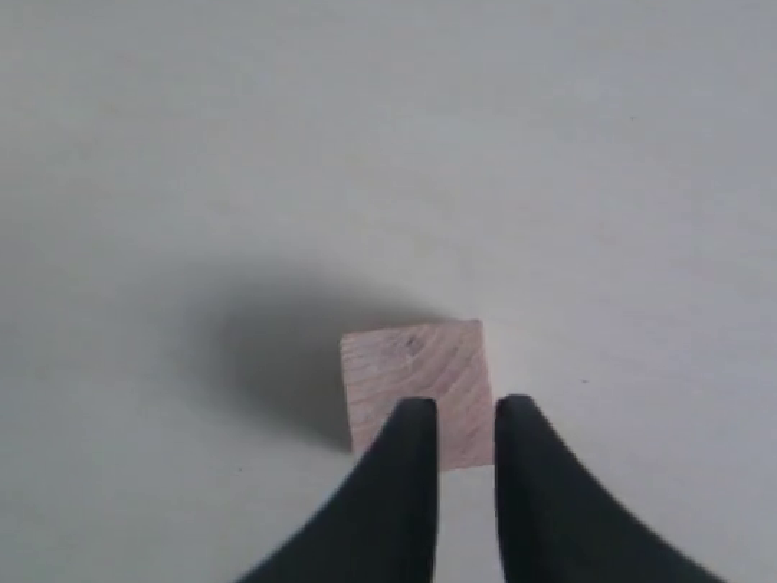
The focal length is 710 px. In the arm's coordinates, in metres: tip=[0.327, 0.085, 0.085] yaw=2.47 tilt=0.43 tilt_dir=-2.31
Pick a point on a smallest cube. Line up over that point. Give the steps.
Smallest cube: at (433, 360)
Spot straight below the gripper: (450, 400)
Error right in the picture ≈ -0.004 m
Error up in the picture ≈ 0.010 m
Picture right, in the arm's axes = (cos(yaw), sin(yaw)) = (cos(2.47), sin(2.47)) = (-0.783, 0.622)
Picture up, in the arm's axes = (-sin(yaw), cos(yaw)) = (-0.622, -0.783)
Move = error right × picture right + error up × picture up = -0.004 × (-0.783, 0.622) + 0.010 × (-0.622, -0.783) = (-0.003, -0.010) m
Goal = tip + move = (0.327, 0.085) + (-0.003, -0.010) = (0.324, 0.075) m
Length of the move = √((-0.003)² + (-0.010)²) = 0.010 m
Lined up already (within 0.02 m)? 0.010 < 0.02, so yes
